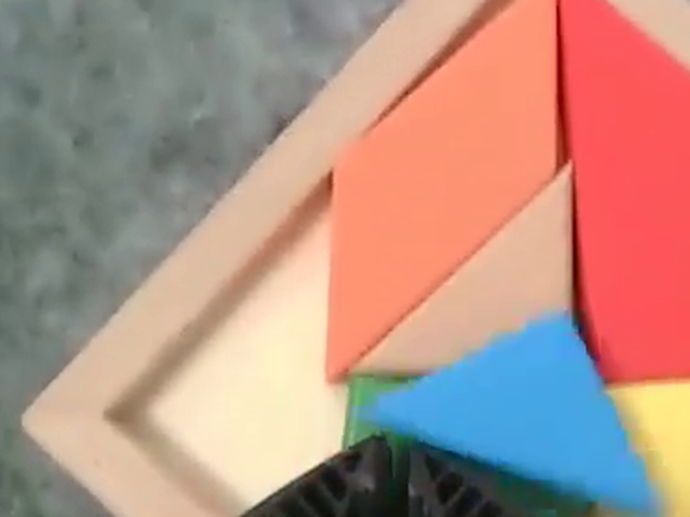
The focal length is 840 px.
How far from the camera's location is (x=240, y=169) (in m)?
0.147

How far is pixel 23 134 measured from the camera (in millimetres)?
151

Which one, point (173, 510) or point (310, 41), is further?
point (310, 41)

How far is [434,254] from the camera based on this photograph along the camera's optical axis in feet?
0.435

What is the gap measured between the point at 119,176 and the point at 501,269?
0.066m

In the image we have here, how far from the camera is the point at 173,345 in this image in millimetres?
135

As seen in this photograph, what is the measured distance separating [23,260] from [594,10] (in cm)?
10.3

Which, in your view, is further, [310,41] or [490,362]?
[310,41]

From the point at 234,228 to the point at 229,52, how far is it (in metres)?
0.034

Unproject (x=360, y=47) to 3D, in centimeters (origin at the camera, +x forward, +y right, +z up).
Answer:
(15.0, 0.3, 3.7)

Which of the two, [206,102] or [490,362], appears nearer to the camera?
[490,362]

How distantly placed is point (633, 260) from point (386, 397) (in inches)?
1.75

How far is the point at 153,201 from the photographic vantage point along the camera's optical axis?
0.483 feet

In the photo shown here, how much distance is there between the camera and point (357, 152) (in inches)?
5.40

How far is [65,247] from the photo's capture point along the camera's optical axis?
147 mm

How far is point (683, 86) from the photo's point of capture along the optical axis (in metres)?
0.135

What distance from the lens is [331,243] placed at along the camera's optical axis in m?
0.135

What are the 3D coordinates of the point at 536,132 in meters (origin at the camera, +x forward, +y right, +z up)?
(0.135, 0.031, 0.020)

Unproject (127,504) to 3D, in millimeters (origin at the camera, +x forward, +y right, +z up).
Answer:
(128, -33, -37)

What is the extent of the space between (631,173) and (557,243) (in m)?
0.017

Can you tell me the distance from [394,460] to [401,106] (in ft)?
0.186
